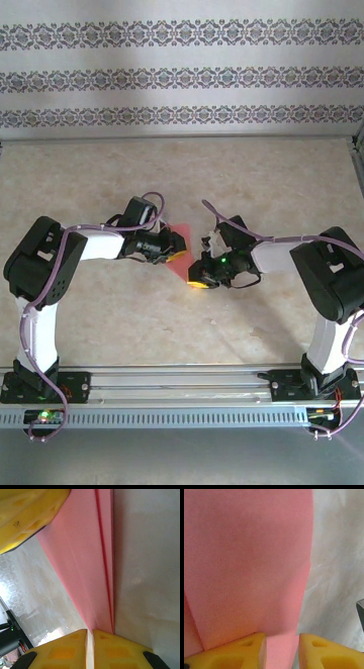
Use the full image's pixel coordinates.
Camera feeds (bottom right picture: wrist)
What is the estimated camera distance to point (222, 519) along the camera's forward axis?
6.2 cm

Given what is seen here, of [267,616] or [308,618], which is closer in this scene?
[267,616]

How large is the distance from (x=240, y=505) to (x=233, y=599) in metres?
0.03

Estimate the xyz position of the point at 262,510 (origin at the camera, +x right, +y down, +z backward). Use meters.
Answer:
(-0.004, -0.024, -0.073)

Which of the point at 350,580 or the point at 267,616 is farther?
the point at 350,580

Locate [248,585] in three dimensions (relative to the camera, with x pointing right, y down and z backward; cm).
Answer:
(-0.9, 0.3, -7.9)

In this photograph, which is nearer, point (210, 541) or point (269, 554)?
point (210, 541)

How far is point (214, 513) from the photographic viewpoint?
0.06m

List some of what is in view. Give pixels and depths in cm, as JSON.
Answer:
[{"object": "pink paper", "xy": [236, 532], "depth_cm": 6.7}]

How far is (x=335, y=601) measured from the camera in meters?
0.16

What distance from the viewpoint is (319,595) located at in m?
0.14

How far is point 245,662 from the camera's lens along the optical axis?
0.223 ft

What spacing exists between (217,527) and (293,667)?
10.5 cm

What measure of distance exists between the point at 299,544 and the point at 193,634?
58mm

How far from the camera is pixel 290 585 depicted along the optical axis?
0.10 metres

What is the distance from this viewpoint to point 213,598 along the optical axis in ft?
0.22

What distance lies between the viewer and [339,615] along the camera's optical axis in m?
0.18
